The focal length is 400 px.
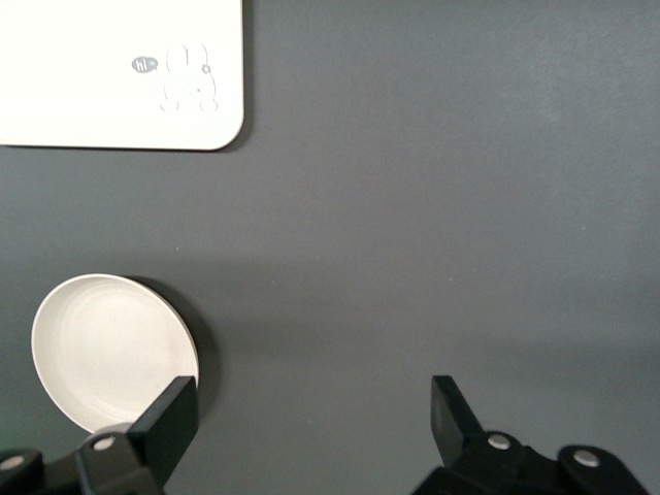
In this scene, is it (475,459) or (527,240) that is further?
(527,240)

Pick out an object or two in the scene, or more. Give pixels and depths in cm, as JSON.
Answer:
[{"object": "plate", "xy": [113, 351], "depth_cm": 45.6}]

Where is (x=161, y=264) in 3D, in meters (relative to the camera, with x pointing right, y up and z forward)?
(-0.185, -0.017, 0.429)

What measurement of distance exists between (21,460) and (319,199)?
314 millimetres

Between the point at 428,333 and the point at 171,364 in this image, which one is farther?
the point at 171,364

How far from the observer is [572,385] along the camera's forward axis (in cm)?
39.1

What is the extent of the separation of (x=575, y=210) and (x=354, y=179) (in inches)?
7.99

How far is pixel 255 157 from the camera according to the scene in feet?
1.282

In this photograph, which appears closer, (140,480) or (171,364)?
(140,480)

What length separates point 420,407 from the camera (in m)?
0.419

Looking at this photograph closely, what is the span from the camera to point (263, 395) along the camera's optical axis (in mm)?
444

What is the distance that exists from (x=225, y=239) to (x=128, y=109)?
161mm

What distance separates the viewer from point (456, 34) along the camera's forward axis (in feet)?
1.125

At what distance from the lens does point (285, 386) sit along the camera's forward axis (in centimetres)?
43.7

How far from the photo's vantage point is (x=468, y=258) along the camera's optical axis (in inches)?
14.97

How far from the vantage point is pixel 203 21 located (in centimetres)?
36.9

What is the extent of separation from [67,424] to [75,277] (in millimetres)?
215

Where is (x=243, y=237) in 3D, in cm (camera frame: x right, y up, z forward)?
(-9.1, 1.2, 40.9)
